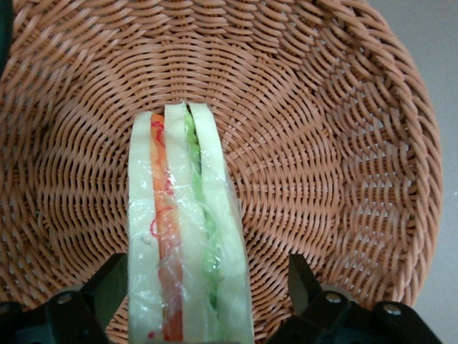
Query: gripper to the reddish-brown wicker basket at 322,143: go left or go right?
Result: right
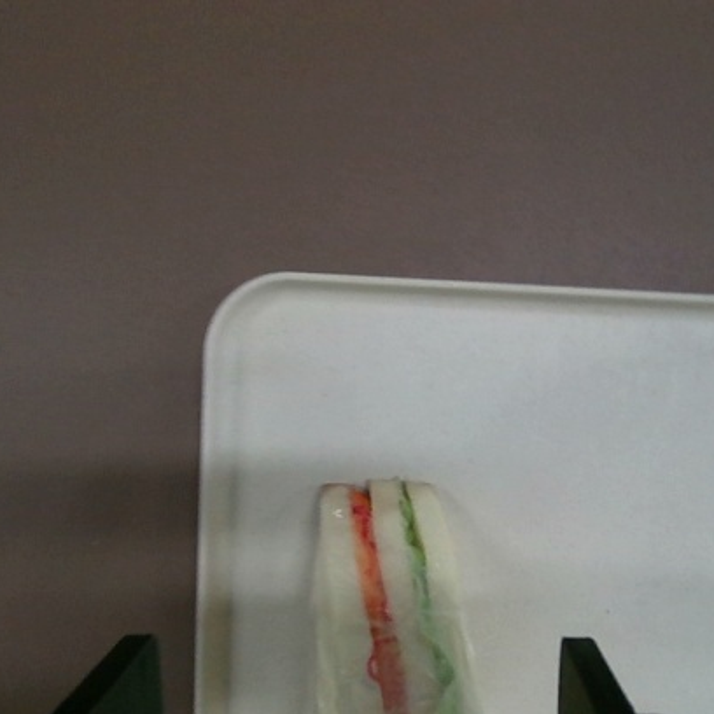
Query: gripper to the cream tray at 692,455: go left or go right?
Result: right
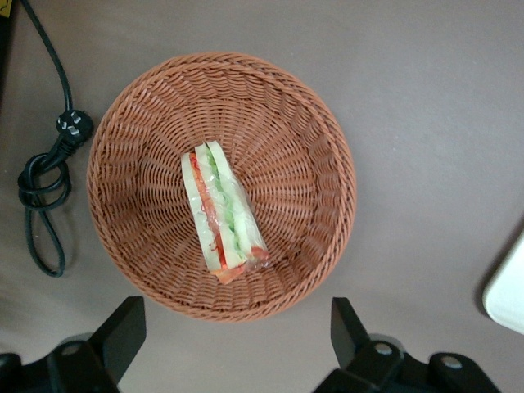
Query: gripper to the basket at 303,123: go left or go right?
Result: right
